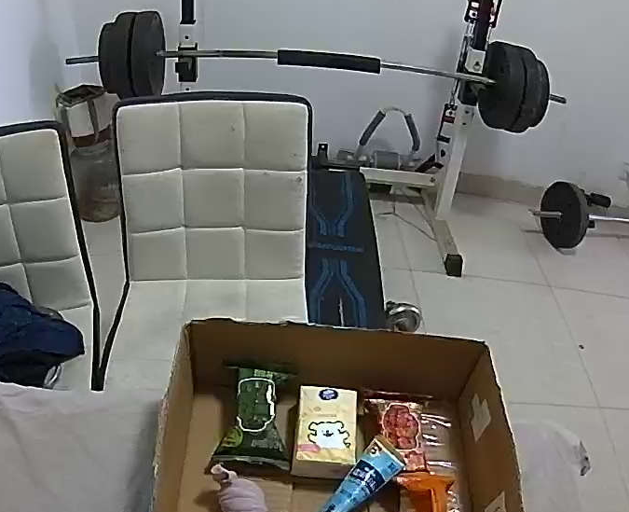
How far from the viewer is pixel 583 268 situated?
7.338ft

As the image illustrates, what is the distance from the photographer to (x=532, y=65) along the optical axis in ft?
5.708

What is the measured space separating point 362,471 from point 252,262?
0.760 m

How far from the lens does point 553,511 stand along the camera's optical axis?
22.38 inches

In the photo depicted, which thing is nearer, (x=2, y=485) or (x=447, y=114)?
(x=2, y=485)

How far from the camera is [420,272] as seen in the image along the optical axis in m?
2.023

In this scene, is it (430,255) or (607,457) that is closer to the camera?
(607,457)

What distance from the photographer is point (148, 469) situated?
548 millimetres

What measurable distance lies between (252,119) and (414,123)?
1263mm

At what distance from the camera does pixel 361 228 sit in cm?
186.5

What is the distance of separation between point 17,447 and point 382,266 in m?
1.593

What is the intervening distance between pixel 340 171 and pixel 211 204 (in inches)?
39.31

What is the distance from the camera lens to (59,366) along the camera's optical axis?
1.002 m

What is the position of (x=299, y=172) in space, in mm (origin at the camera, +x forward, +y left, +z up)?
(1145, 26, 167)

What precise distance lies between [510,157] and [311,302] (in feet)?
4.273

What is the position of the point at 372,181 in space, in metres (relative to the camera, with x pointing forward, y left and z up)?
(2.309, -0.236, 0.305)

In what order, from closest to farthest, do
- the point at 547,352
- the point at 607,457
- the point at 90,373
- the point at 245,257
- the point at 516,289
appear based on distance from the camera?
the point at 90,373 → the point at 245,257 → the point at 607,457 → the point at 547,352 → the point at 516,289

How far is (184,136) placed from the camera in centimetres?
108.7

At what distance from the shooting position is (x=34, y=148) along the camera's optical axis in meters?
0.973

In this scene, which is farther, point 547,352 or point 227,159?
point 547,352

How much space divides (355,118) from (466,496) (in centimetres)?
183.1

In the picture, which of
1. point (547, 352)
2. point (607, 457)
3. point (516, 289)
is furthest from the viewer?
point (516, 289)

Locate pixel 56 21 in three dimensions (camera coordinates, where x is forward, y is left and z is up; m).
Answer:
(1.759, 0.844, 0.872)
